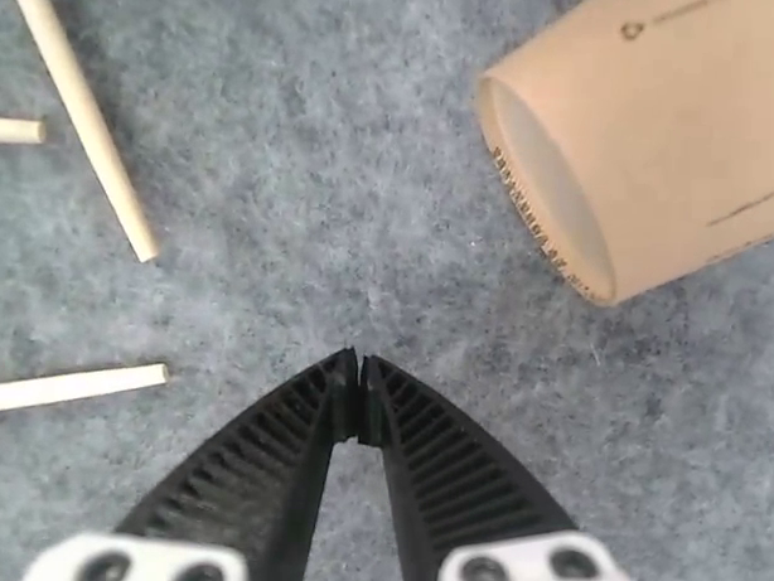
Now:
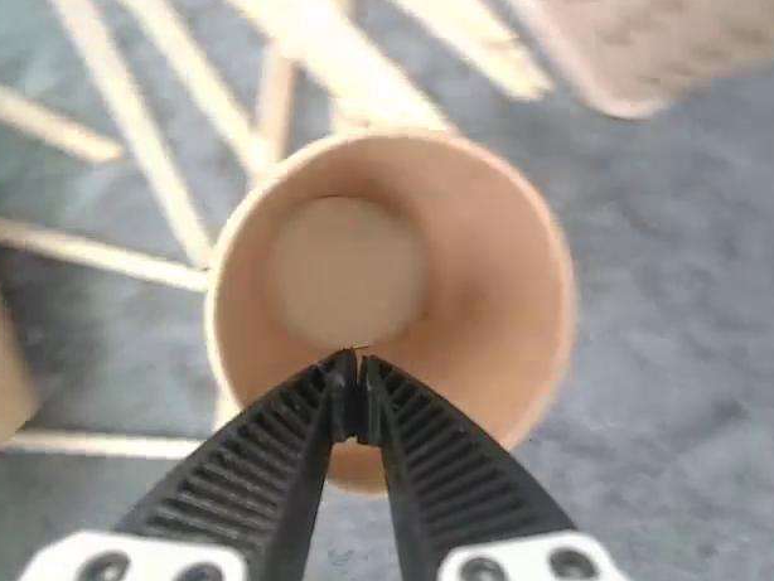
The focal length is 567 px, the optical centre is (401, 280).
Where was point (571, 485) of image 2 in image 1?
[439, 351]
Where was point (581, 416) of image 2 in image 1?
[432, 240]
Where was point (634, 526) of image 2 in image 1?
[546, 394]
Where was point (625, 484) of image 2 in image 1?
[519, 333]
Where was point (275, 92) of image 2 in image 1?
out of view
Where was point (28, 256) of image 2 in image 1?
out of view
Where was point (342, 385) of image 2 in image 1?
on the gripper
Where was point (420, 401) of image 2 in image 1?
on the gripper
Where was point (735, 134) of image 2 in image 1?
out of view
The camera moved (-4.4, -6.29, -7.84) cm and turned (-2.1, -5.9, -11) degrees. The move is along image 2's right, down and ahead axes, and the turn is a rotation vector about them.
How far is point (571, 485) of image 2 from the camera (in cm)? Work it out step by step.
In image 1: (439, 351)
Lens distortion: small
Corrected for the turn = (439, 351) rotated by (2.1, 5.9, 11) degrees = (485, 342)
Shift in y = 342 - 485 = -143 px
Pixels from centre = 342 - 280 = 62 px
Depth = (focal length * move down - pixels from centre * move ahead) / shift = (567 * (-6.29) - 62 * (-7.84)) / (-143) = (-3566.43 - (-486.08)) / (-143) = -3080.35 / (-143) = 21.5 cm
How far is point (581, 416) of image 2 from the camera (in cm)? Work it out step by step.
In image 1: (432, 240)
Lens distortion: small
Corrected for the turn = (432, 240) rotated by (2.1, 5.9, 11) degrees = (500, 231)
Shift in y = 231 - 416 = -185 px
Pixels from centre = 231 - 280 = -49 px
Depth = (focal length * move down - pixels from centre * move ahead) / shift = (567 * (-6.29) - (-49) * (-7.84)) / (-185) = (-3566.43 - 384.16) / (-185) = -3950.59 / (-185) = 21.4 cm
